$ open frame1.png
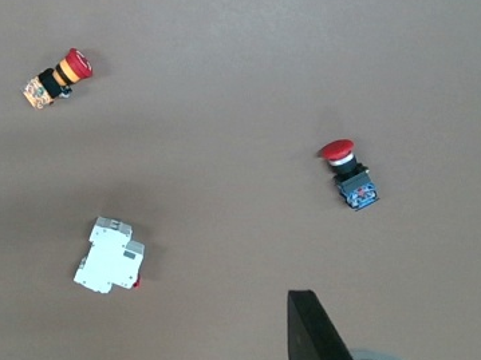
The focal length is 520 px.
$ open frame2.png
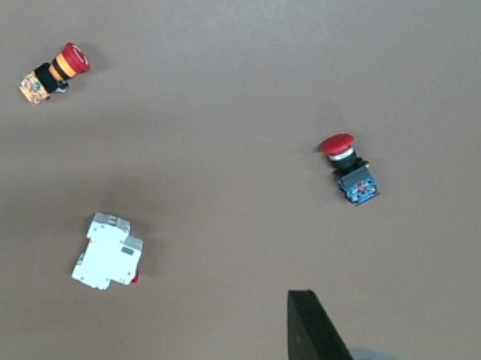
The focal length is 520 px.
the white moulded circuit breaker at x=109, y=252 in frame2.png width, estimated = 6.4 cm.
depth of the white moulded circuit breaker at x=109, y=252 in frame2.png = 59.2 cm.
